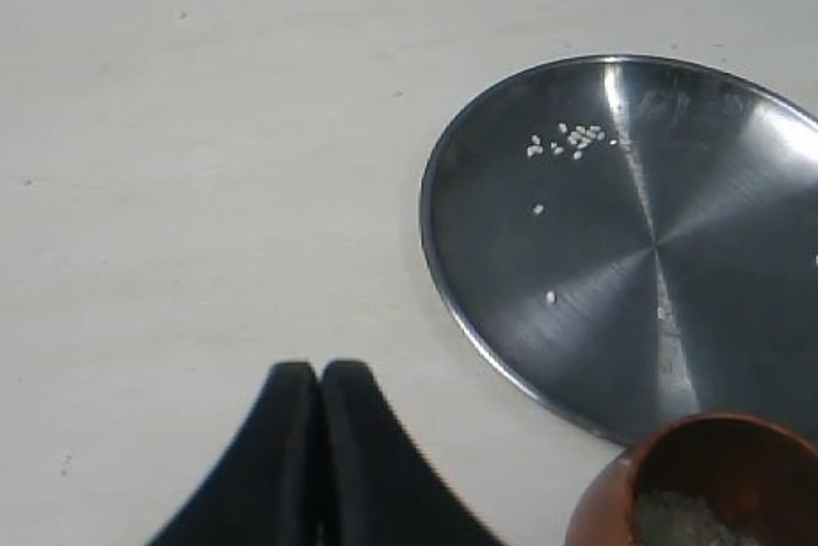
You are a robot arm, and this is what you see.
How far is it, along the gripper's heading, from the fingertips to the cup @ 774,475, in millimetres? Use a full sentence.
The forward distance from the fingertips along the gripper's pointing direction to the cup @ 774,475 is 113 mm.
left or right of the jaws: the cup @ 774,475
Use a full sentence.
With the gripper as reference, the cup @ 774,475 sits to the right.
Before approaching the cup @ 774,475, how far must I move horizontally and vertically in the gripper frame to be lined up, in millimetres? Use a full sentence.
The alignment correction needed for the cup @ 774,475 in gripper coordinates is 135 mm right and 96 mm down.
